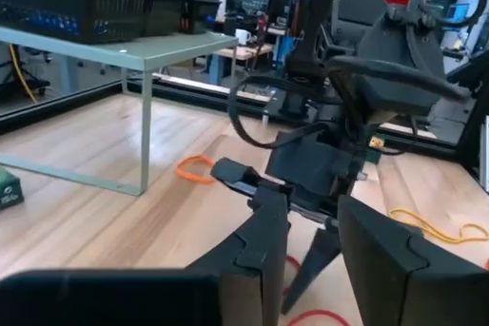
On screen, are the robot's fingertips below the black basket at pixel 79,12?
yes
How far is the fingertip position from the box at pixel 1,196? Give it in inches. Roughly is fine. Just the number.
13
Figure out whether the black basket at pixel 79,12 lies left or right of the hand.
left
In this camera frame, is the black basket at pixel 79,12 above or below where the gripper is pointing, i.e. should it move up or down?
up
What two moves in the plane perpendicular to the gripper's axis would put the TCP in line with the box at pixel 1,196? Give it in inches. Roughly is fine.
11 left / 3 down
